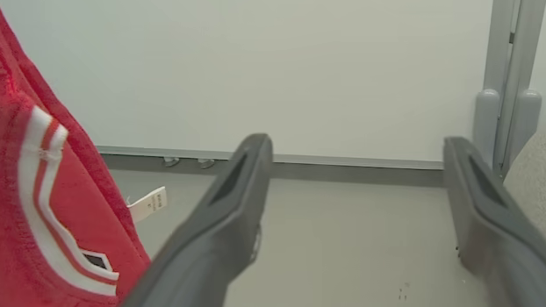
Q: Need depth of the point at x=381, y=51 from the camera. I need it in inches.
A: 27.6
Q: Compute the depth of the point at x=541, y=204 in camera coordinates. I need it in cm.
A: 38.0
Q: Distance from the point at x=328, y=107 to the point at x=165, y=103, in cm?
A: 33.1
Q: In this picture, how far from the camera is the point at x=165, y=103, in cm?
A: 89.4
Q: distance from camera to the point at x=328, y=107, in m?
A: 0.793
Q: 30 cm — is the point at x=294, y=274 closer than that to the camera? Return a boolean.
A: False
